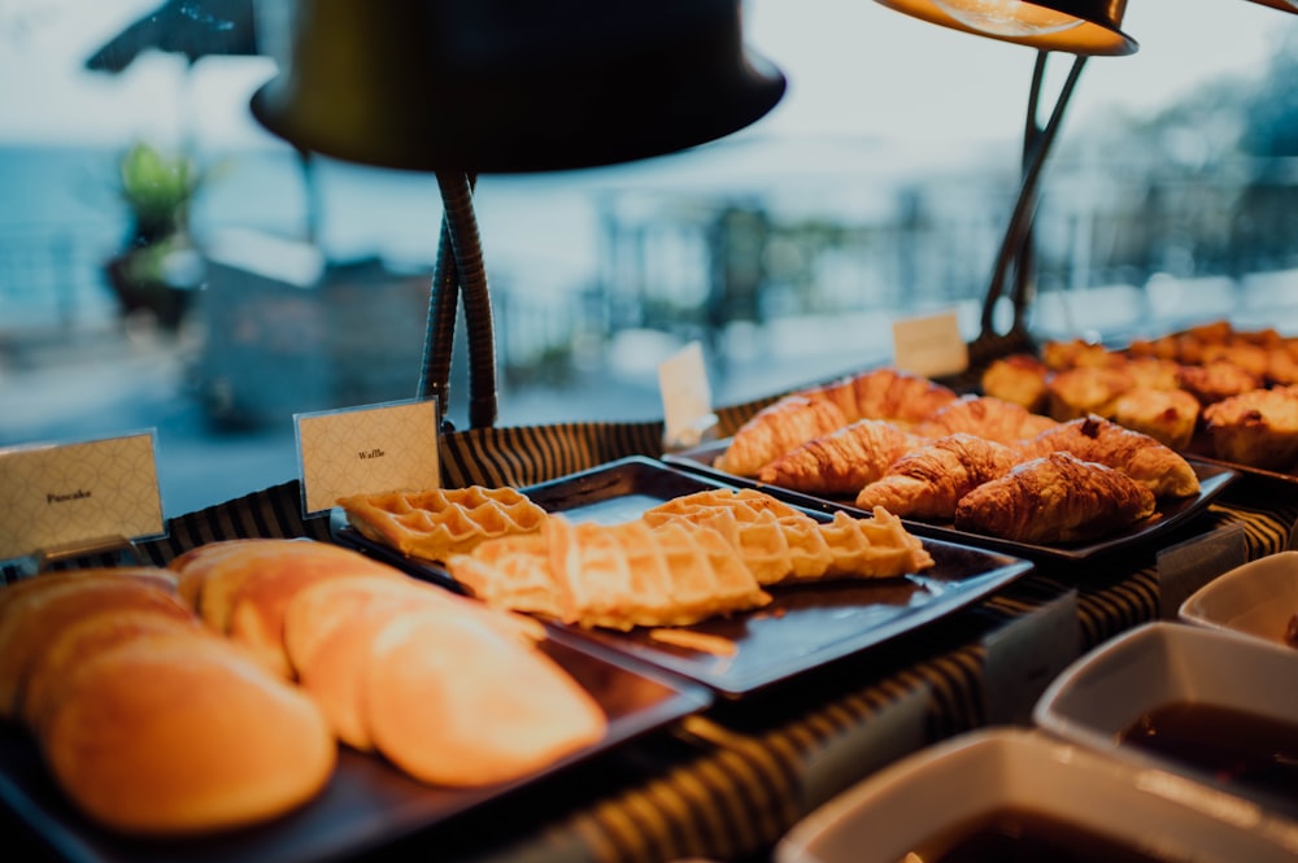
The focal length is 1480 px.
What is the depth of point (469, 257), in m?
0.88
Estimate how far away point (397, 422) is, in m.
0.84
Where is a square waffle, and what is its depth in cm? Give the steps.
Pixel: (441, 519)
Endpoints: (348, 519), (545, 514)
Span in the image = sqrt((545 - 348)**2 + (519 - 514)**2) = 197 px
True span ~ 10.5 cm
Depth = focal length * true span / span in the image = 1480 * 10.5 / 197 = 78.9 cm
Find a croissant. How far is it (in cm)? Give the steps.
Pixel: (1054, 502)
Endpoints: (955, 508), (1153, 495)
Span in the image = sqrt((1153 - 955)**2 + (508 - 495)**2) = 198 px
True span ~ 11.0 cm
Depth = focal length * true span / span in the image = 1480 * 11.0 / 198 = 82.2 cm
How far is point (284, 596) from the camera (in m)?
0.64
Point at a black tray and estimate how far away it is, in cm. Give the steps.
Pixel: (789, 613)
Endpoints: (343, 530), (1018, 576)
Span in the image = sqrt((1018 - 343)**2 + (576 - 530)**2) = 677 px
True span ~ 33.3 cm
Depth = focal length * true span / span in the image = 1480 * 33.3 / 677 = 72.8 cm
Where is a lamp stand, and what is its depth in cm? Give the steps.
Pixel: (1022, 225)
Endpoints: (983, 365), (1048, 53)
Span in the image = sqrt((1048 - 983)**2 + (365 - 53)**2) = 319 px
True span ~ 28.3 cm
Depth = focal length * true span / span in the image = 1480 * 28.3 / 319 = 131.3 cm
